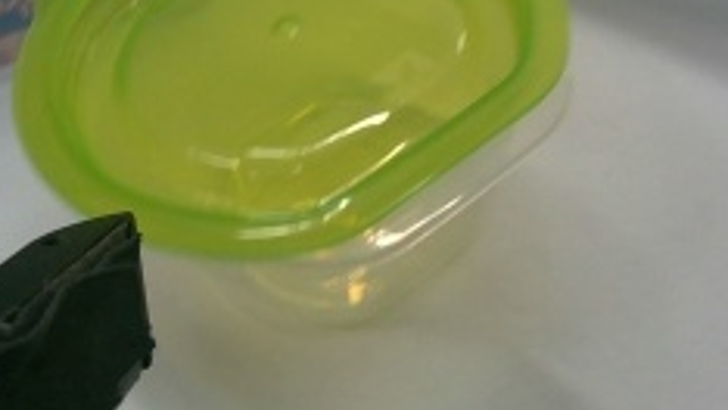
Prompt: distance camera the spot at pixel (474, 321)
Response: About 15.8 centimetres.

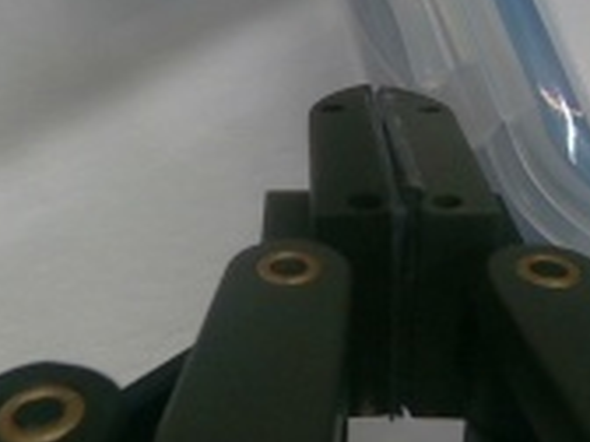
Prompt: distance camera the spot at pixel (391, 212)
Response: About 8.5 centimetres.

